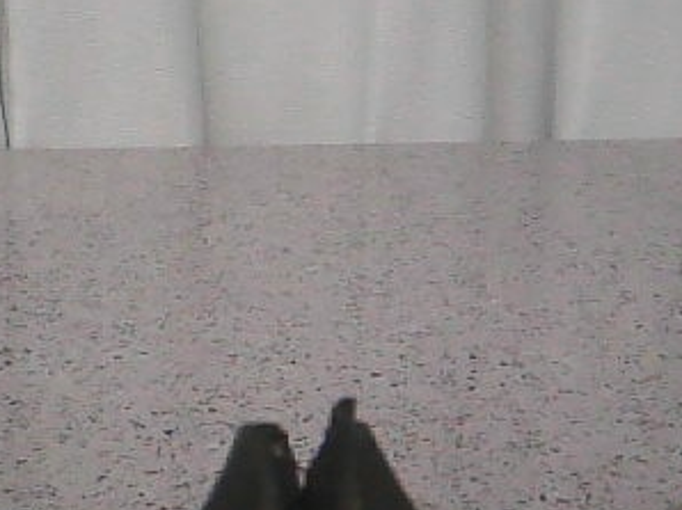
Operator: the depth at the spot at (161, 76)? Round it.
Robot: 59 centimetres.
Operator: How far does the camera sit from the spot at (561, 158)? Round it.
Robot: 60 centimetres.
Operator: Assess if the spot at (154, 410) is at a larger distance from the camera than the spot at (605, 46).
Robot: No.
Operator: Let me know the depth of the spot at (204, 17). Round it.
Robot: 61 centimetres.
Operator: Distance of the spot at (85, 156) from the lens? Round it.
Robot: 58 centimetres.
